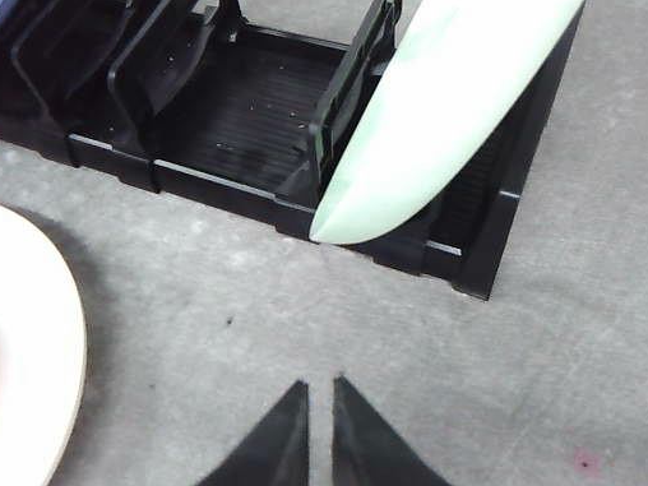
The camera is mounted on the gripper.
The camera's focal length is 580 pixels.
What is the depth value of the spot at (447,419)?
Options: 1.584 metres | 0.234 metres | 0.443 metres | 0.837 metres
0.234 metres
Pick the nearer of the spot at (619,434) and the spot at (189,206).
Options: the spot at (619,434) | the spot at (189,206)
the spot at (619,434)
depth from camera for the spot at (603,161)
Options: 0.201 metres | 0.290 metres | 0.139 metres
0.290 metres
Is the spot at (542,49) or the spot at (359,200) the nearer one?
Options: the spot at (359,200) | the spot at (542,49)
the spot at (542,49)
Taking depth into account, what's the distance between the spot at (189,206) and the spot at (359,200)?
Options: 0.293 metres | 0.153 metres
0.153 metres
